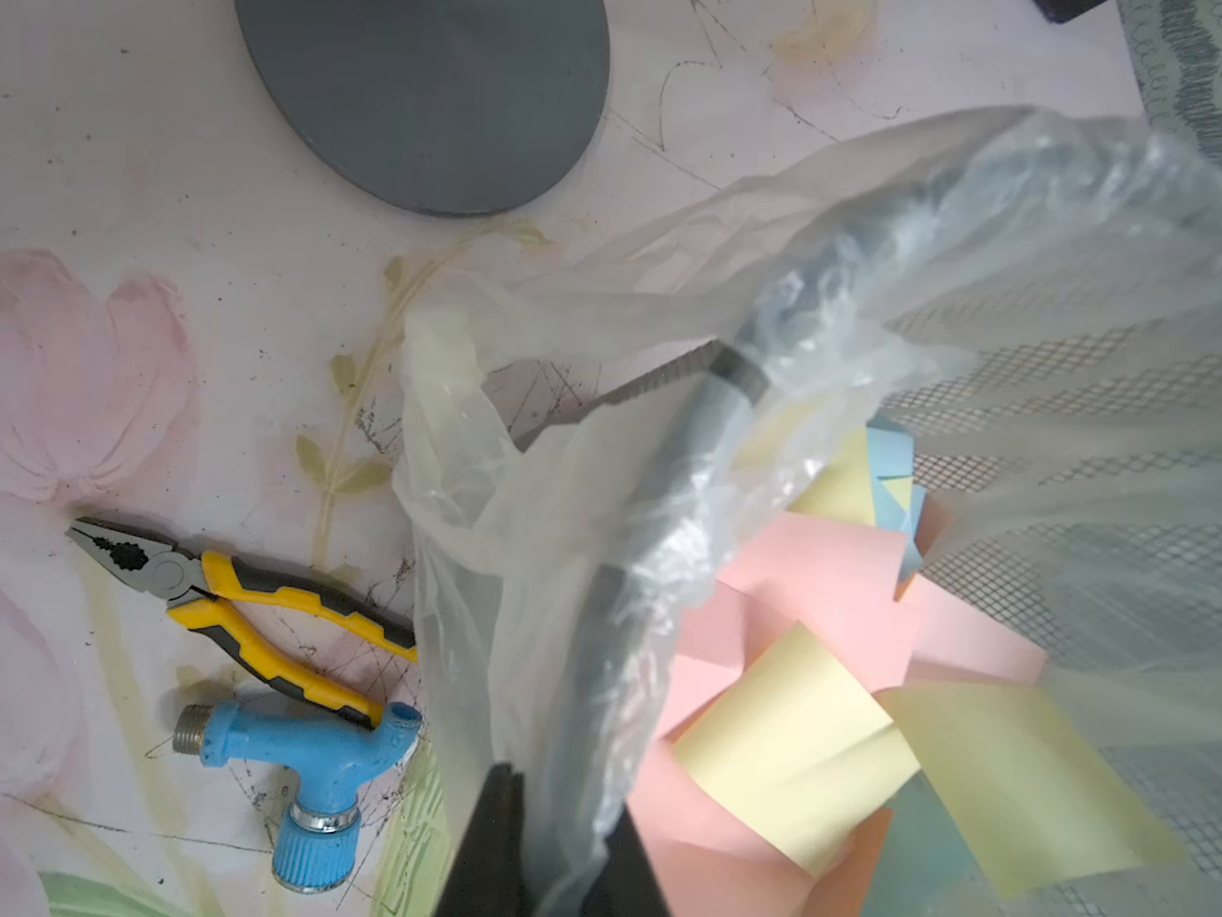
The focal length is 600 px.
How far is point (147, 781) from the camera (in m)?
0.284
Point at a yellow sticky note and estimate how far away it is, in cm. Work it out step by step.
Position in the image: (1052, 820)
Edges: (955, 822), (1086, 742)
Size in the image = √((1086 - 955)² + (822 - 742)²) = 153 px
Physical size ≈ 5.1 cm
Depth = focal length × physical size / size in the image = 600 × 5.1 / 153 = 20.0 cm
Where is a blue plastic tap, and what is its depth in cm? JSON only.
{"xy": [338, 754], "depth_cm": 29.0}
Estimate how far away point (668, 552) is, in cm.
8.5
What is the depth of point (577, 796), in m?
0.077
